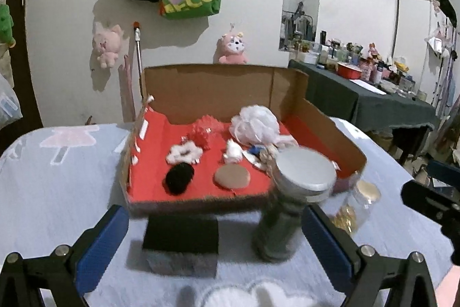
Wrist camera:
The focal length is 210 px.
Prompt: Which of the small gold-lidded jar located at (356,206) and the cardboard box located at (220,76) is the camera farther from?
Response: cardboard box

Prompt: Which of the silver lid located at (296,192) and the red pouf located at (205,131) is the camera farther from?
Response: red pouf

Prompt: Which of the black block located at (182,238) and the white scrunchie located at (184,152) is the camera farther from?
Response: white scrunchie

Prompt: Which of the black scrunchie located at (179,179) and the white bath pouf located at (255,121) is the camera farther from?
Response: white bath pouf

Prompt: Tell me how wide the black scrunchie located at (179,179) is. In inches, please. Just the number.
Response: 1.4

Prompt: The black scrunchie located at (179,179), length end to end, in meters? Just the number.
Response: 0.050

